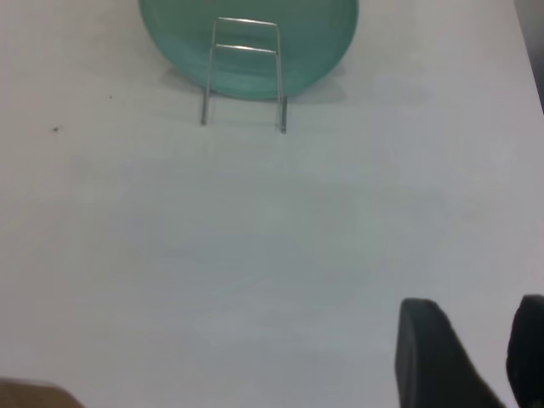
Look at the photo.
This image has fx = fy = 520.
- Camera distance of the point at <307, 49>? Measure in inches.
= 21.1
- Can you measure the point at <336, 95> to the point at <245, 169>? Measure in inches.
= 5.7
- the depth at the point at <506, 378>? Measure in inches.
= 16.8
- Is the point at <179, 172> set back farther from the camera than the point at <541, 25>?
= no
